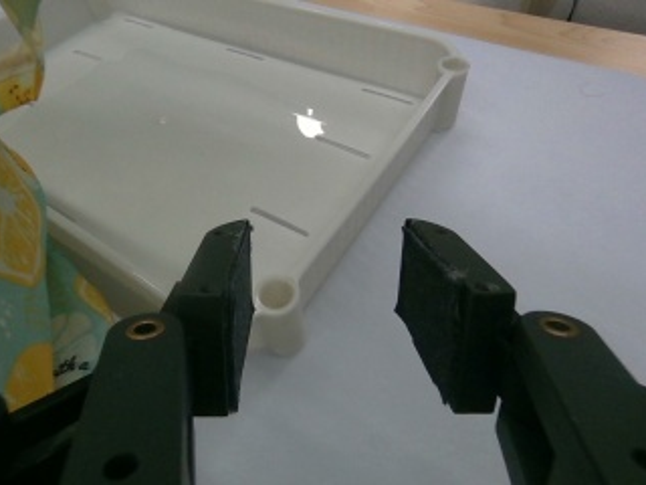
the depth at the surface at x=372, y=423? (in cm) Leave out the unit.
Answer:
16.5
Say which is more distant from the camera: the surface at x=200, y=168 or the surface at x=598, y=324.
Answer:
surface at x=200, y=168
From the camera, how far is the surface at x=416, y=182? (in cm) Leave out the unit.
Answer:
23.7
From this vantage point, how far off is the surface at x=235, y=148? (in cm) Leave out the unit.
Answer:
26.0
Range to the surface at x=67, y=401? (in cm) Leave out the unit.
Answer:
6.3
